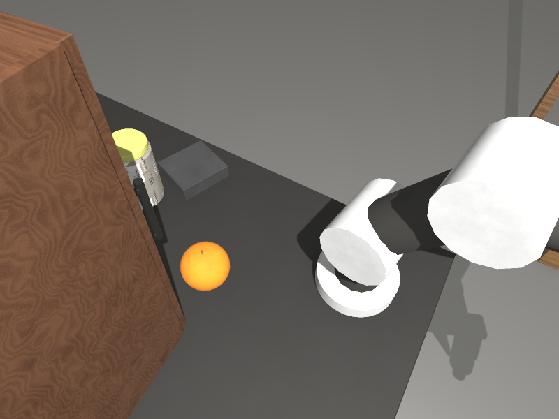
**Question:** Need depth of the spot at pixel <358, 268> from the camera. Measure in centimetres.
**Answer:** Depth: 55.5 cm.

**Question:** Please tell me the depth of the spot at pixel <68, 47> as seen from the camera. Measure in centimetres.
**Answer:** I'd say 26.2 cm.

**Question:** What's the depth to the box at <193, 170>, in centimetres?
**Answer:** Estimated at 80.2 cm.

